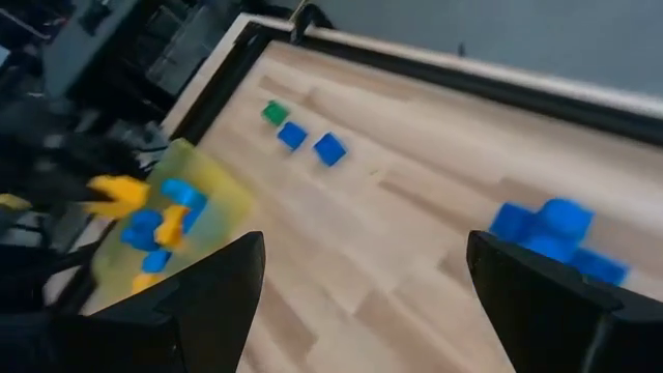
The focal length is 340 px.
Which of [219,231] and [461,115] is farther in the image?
[219,231]

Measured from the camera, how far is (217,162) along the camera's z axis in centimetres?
60.2

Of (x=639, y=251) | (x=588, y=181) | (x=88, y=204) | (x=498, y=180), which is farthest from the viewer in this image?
(x=88, y=204)

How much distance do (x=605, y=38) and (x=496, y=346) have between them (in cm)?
143.0

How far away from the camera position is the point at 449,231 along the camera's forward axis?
34.0 centimetres

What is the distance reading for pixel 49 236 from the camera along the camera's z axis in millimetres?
2756

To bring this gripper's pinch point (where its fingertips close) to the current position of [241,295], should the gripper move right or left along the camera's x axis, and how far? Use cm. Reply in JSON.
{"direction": "left", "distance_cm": 3.5}

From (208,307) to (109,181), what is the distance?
0.450m

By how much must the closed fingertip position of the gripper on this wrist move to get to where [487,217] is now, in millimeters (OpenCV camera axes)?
(135, 10, 217)

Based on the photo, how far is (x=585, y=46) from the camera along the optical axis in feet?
4.069

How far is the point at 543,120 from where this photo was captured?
13.10 inches

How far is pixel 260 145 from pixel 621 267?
1.555ft

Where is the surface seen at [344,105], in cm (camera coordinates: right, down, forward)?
(1.0, -12.0, 48.8)

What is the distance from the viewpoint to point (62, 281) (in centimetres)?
71.4

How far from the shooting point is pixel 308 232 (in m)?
0.432

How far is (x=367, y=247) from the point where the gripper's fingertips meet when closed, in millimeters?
277

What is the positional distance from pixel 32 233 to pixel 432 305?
3.515 m

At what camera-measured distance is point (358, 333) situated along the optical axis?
1.142ft

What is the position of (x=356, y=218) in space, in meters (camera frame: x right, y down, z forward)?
(0.023, 0.036, 0.404)

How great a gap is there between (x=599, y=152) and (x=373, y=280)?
0.799ft

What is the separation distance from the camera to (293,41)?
1.991 ft

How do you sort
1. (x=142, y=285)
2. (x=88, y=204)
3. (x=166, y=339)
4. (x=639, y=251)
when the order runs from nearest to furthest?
(x=166, y=339) → (x=639, y=251) → (x=88, y=204) → (x=142, y=285)

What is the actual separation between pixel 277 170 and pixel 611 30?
1.411 metres

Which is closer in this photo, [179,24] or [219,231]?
[219,231]

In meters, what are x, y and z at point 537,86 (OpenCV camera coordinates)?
(0.202, -0.103, 0.339)

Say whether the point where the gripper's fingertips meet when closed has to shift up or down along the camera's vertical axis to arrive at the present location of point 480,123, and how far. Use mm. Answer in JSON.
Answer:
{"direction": "up", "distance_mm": 89}

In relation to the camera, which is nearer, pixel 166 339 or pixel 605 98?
pixel 166 339
